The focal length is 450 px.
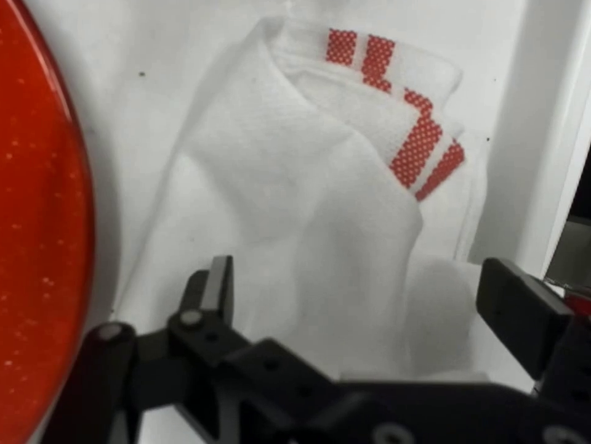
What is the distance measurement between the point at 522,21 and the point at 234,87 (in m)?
0.14

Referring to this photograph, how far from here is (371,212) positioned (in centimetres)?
17.6

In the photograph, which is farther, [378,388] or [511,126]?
[511,126]

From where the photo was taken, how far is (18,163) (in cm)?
13.8

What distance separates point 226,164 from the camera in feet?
0.55

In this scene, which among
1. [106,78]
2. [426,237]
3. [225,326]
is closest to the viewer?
[225,326]

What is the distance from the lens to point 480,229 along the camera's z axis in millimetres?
216

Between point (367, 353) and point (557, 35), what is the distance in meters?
0.15

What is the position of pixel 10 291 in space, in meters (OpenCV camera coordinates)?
(-0.094, 0.023, 0.145)

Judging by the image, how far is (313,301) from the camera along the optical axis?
0.597 feet

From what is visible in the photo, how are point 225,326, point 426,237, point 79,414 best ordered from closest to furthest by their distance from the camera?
point 79,414 → point 225,326 → point 426,237

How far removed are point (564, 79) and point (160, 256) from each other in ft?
0.58

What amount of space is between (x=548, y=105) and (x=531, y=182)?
3.2cm

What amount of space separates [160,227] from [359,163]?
78 millimetres

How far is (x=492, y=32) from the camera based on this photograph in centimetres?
20.3

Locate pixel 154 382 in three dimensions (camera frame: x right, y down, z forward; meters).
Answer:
(-0.035, 0.039, 0.109)

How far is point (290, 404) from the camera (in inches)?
3.21

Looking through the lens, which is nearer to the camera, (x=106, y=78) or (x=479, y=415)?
(x=479, y=415)

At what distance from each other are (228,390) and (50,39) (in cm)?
13.3

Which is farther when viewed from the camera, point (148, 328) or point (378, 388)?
point (148, 328)

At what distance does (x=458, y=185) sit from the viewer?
0.667 feet

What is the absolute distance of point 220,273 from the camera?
140mm

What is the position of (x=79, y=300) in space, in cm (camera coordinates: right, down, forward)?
(-7.2, 2.6, 14.7)
